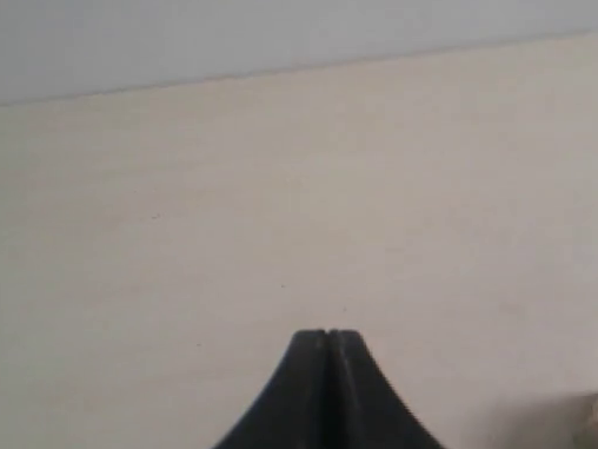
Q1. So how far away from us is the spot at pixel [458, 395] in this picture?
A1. 37.4 cm

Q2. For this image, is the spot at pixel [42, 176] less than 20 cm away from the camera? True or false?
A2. false

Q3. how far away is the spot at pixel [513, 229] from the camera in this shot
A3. 44.2 cm

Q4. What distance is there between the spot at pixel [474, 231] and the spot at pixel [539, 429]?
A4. 14.9 cm

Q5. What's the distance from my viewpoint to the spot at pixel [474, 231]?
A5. 44.3 cm

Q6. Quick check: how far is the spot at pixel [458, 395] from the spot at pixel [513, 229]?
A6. 14.2 cm

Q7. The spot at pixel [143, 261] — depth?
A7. 44.3 cm

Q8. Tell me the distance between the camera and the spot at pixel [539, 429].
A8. 35.9 cm

